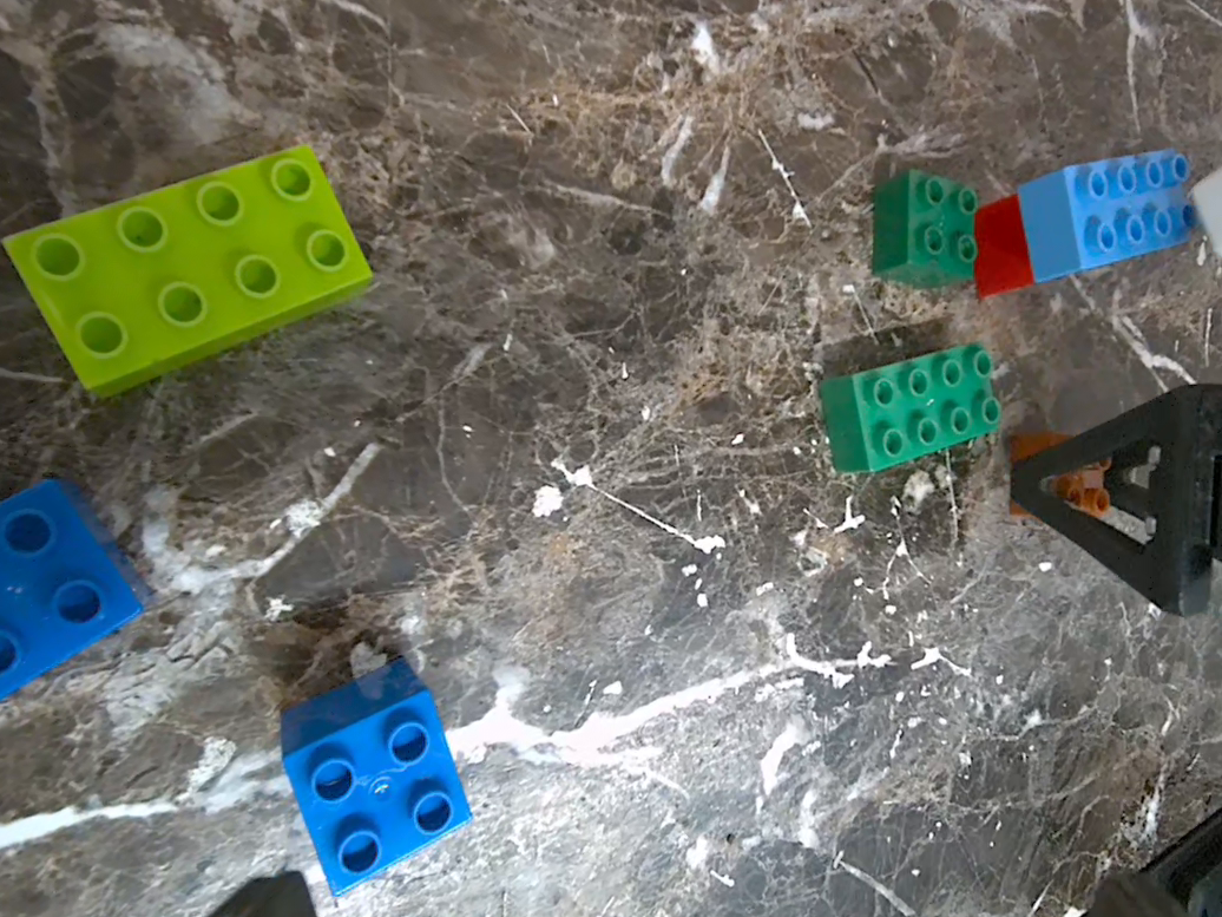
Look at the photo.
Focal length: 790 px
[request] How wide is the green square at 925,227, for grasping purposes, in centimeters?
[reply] 3.7cm
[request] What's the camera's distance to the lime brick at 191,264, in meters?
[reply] 0.174m
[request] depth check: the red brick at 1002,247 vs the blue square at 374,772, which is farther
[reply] the red brick
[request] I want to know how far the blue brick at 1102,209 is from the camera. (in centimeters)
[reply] 26.6cm
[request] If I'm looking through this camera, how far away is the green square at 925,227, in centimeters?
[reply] 28.1cm
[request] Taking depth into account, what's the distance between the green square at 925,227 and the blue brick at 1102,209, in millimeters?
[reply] 57mm
